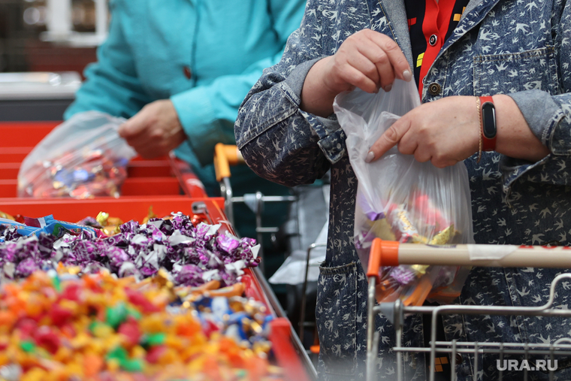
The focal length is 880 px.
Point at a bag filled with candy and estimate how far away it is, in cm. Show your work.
Position in the image: (403, 197)
Edge pixels: (367, 93), (439, 300)
Apparent size = sqrt((439 - 367)^2 + (300 - 93)^2) = 219 px
Actual size: about 29.4 cm
Distance from the camera = focal length * actual size / apparent size = 880 * 29.4 / 219 = 118.1 cm
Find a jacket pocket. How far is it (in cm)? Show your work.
Position in the image: (336, 318)
Edge pixels: (336, 267), (338, 373)
Apparent size = sqrt((338 - 336)^2 + (373 - 267)^2) = 106 px
Actual size: about 16.1 cm
Distance from the camera = focal length * actual size / apparent size = 880 * 16.1 / 106 = 133.7 cm
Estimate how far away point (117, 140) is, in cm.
188.0
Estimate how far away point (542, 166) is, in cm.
113.3
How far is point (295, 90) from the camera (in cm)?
124.8
